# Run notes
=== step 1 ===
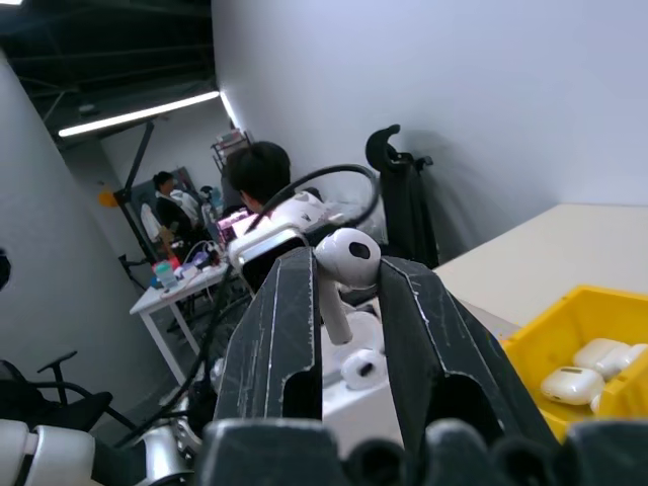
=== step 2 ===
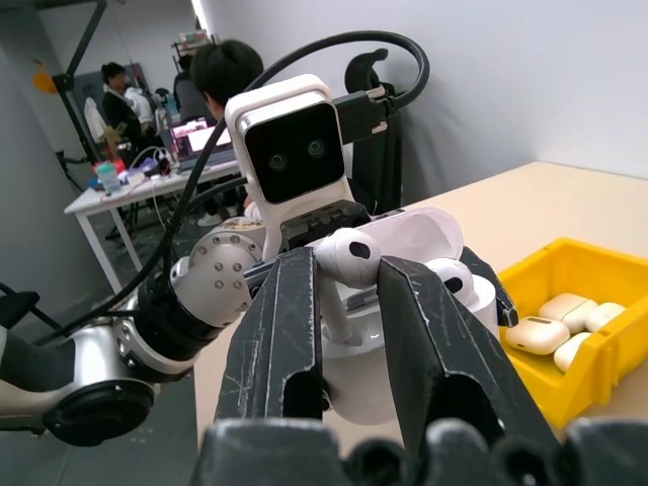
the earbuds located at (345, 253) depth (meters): 0.097
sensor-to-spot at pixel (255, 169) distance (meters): 0.172
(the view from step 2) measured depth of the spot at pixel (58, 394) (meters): 0.252
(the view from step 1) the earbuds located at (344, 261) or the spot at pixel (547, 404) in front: earbuds located at (344, 261)
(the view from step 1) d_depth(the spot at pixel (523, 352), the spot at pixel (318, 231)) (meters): 0.137
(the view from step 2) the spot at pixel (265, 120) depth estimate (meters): 0.161
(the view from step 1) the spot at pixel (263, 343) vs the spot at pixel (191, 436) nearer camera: spot at pixel (263, 343)
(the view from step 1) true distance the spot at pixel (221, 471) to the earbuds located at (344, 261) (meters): 0.061
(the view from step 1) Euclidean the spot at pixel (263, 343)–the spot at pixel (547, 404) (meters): 0.406
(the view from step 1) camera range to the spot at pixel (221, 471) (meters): 0.044
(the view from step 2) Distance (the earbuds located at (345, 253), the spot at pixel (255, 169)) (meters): 0.089
